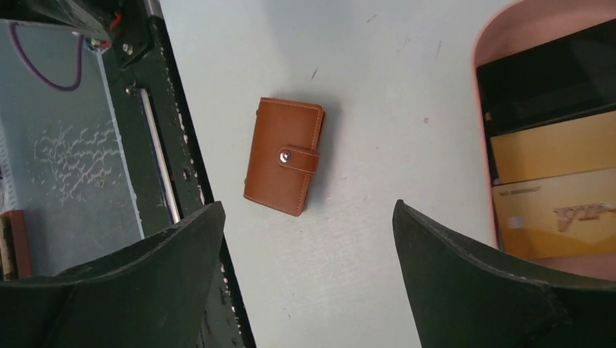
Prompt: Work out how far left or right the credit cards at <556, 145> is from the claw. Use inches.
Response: Estimate: 6.7 inches to the right.

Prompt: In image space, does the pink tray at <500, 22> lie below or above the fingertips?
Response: The pink tray at <500, 22> appears above the fingertips in the camera image.

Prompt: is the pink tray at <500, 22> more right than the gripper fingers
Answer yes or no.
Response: Yes

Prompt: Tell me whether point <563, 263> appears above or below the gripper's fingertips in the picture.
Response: In the picture, point <563, 263> is below the gripper's fingertips.

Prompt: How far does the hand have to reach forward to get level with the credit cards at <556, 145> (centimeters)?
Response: The credit cards at <556, 145> is 6.7 centimeters ahead.

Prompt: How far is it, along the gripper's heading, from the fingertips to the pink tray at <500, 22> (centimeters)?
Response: Approx. 12.5 centimeters.

